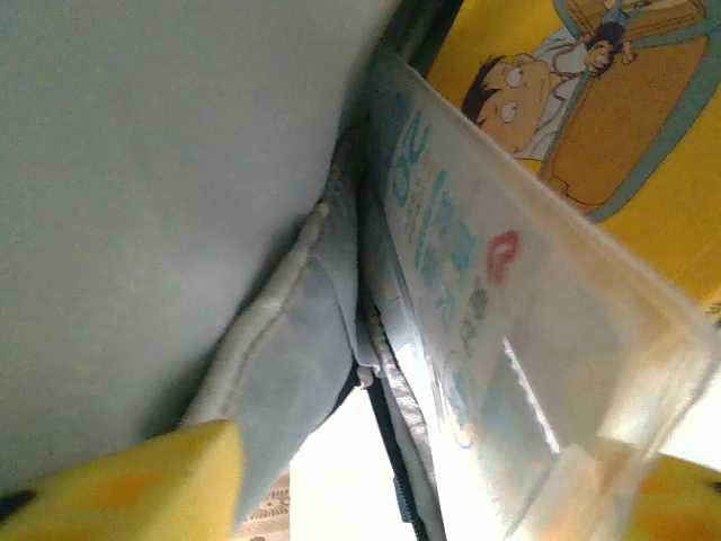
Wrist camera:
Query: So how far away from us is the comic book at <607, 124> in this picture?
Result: 4.6 inches
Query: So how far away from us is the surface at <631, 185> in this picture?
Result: 4.4 inches
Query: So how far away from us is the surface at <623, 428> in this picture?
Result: 2.5 inches
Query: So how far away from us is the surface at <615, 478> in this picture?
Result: 2.5 inches
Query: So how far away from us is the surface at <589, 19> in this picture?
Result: 4.9 inches
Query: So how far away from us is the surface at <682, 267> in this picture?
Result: 4.0 inches
